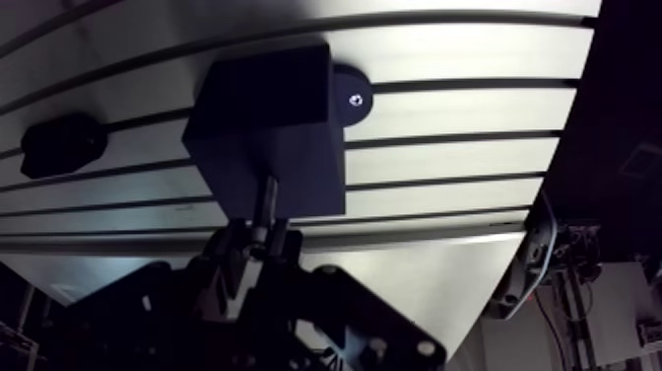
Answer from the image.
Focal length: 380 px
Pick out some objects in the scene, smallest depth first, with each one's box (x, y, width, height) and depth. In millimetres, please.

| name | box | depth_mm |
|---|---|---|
| dark blue box | [182, 44, 163, 175] | 178 |
| black plastic part | [333, 64, 40, 63] | 224 |
| black plastic part | [21, 112, 86, 67] | 252 |

